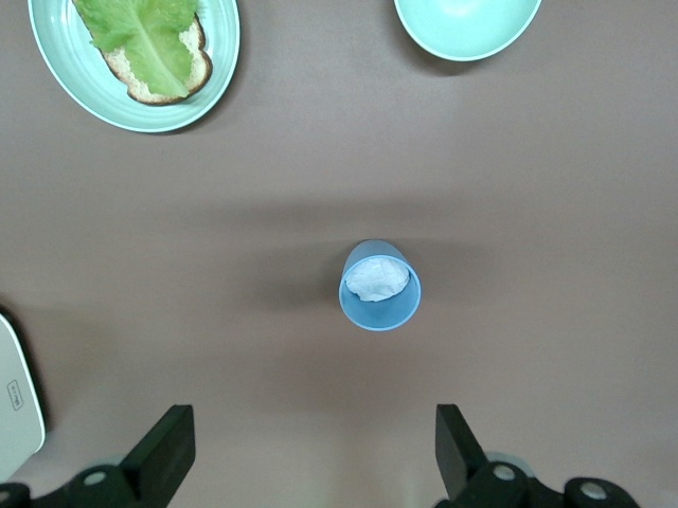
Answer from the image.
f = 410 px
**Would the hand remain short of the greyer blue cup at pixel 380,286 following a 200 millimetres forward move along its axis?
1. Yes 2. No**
1

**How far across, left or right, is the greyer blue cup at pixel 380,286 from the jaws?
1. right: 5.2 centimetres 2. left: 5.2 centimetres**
1

